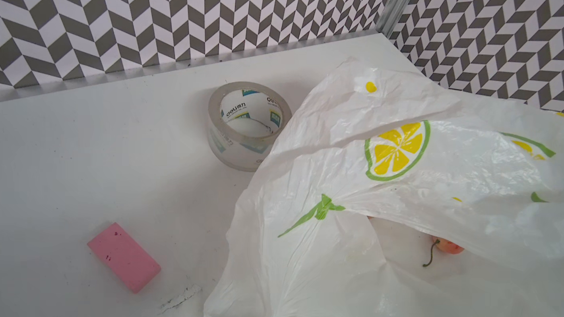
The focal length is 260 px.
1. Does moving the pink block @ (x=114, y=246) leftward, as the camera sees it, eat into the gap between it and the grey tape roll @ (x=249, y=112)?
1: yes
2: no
2: no
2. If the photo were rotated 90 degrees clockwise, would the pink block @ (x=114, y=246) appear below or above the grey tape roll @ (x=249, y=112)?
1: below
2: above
2: above
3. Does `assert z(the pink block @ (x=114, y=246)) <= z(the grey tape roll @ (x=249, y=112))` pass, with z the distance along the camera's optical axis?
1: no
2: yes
2: yes
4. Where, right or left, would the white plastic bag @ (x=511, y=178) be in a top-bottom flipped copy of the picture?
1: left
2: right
2: right
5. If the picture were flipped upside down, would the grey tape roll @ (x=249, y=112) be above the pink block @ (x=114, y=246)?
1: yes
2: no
2: no
